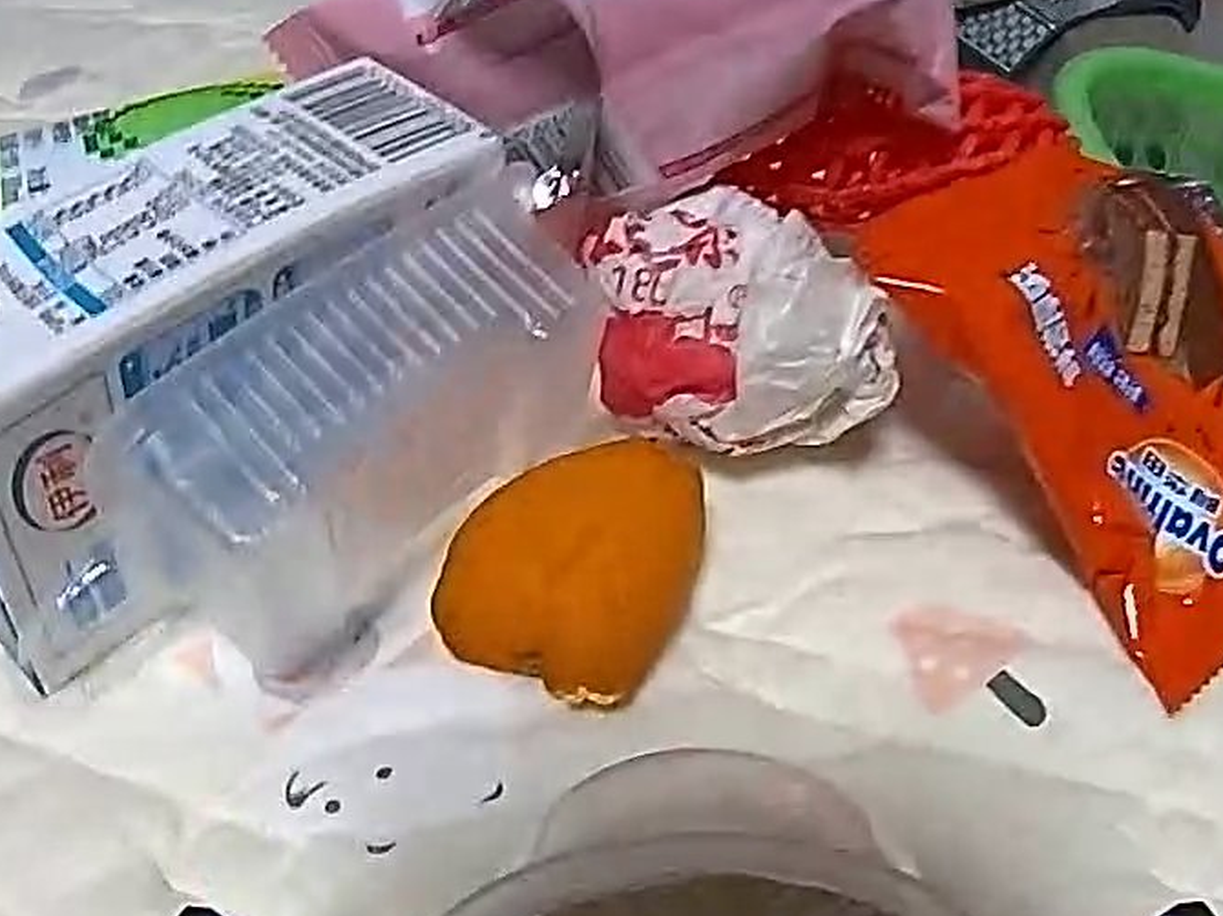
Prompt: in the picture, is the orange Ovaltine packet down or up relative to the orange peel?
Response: up

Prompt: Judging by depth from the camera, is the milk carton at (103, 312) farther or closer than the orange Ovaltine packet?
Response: closer

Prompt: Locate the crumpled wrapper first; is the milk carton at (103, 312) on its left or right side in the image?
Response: left

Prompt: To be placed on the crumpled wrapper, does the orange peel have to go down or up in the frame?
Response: up

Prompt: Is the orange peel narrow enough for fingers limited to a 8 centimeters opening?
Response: yes

